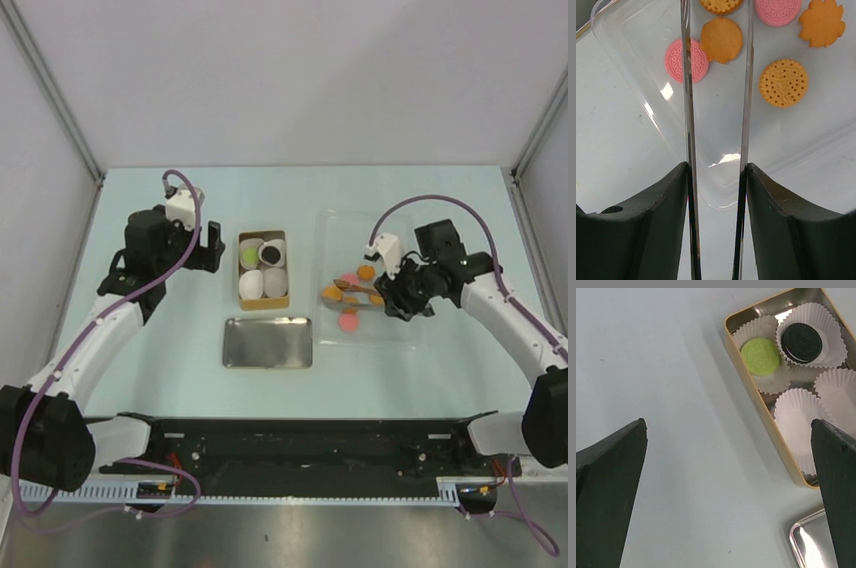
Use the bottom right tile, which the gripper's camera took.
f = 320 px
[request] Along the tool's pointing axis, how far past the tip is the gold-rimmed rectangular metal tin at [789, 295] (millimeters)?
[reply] 220 mm.
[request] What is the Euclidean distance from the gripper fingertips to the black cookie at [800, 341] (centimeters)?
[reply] 22.5 cm.
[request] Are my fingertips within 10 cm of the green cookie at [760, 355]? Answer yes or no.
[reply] No.
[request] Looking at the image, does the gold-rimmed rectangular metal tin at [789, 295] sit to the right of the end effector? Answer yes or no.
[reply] Yes.
